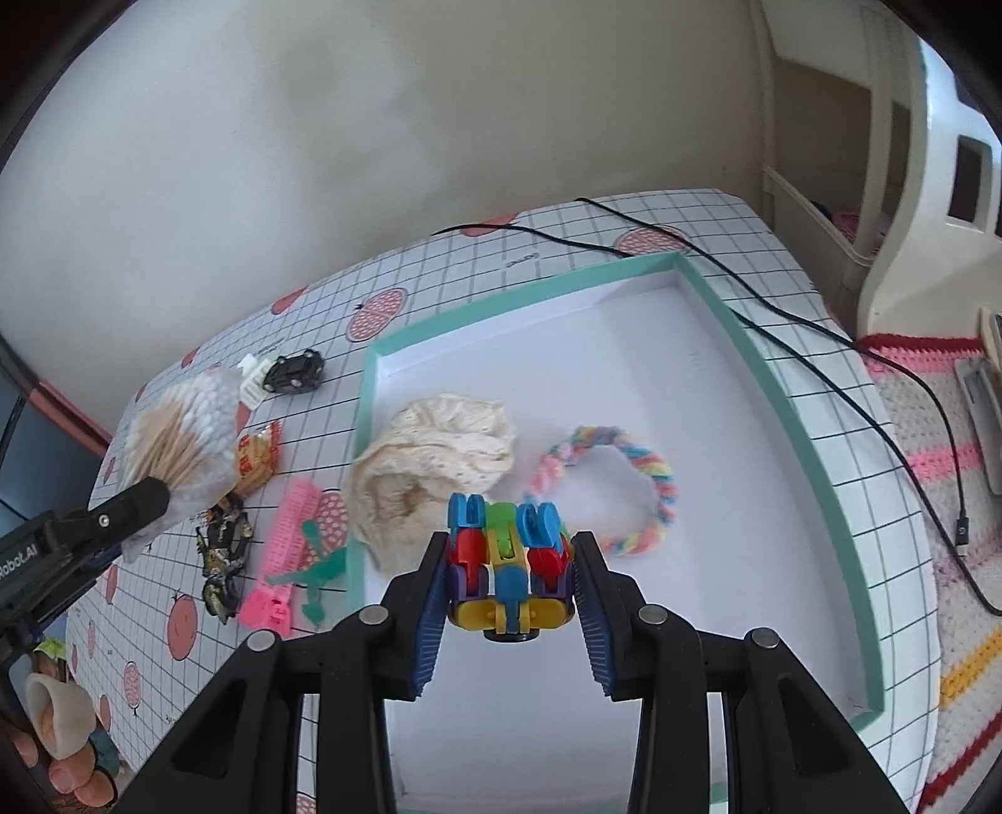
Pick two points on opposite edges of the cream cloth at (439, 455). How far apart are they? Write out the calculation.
True size: about 10.4 cm
Edge pixels: (360, 538), (491, 402)
Size in pixels = sqrt((491 - 360)^2 + (538 - 402)^2) = 189 px
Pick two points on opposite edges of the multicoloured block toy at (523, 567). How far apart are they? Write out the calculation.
True size: about 3.3 cm
Edge pixels: (448, 567), (570, 567)
Size in pixels = 570 - 448 = 122 px
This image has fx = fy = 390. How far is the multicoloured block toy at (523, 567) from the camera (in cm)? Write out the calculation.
Depth = focal length * true size / size in pixels = 390 * 3.3 / 122 = 10.5 cm
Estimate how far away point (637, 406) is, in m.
0.21
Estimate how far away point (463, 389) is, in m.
0.25
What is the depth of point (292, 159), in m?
0.34
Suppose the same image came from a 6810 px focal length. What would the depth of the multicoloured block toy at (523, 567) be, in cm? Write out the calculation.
Depth = focal length * true size / size in pixels = 6810 * 3.3 / 122 = 184.2 cm
